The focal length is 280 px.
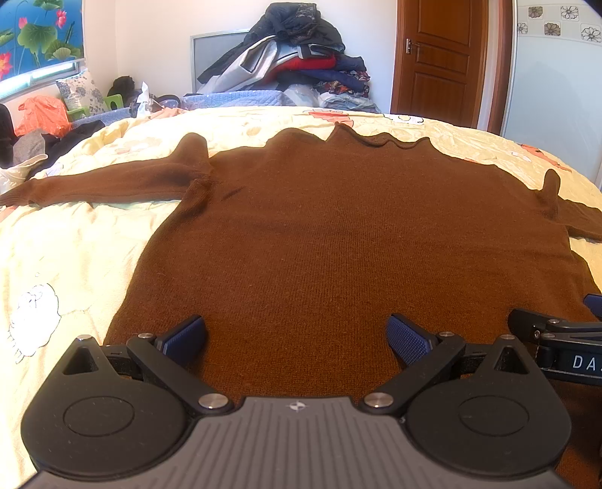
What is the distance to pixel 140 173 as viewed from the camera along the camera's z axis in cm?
27.4

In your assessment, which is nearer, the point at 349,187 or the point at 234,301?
the point at 234,301

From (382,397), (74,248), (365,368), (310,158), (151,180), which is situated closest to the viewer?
(382,397)

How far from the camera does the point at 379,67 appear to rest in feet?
6.329

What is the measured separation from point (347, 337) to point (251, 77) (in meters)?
1.781

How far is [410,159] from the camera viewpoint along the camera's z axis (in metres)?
0.357

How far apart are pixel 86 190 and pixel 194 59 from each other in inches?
92.94

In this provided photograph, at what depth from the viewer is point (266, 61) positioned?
4.835 ft

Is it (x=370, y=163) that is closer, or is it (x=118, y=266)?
(x=118, y=266)

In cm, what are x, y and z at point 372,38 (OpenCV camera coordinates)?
(60.5, -178.7, 177.7)

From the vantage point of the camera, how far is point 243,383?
121 millimetres

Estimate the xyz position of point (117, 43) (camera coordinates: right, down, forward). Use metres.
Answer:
(-1.696, -1.992, 1.677)

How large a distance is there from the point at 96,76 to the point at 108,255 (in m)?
2.621

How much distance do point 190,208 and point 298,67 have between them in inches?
71.04

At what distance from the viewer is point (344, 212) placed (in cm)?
23.6

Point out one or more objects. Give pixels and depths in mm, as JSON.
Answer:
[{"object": "wooden door", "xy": [440, 60], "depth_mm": 1829}, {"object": "brown sweater", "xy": [338, 233], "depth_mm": 213}, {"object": "bed", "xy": [67, 240], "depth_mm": 202}]

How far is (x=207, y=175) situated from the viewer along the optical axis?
273 millimetres

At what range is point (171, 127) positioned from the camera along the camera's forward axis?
483 mm
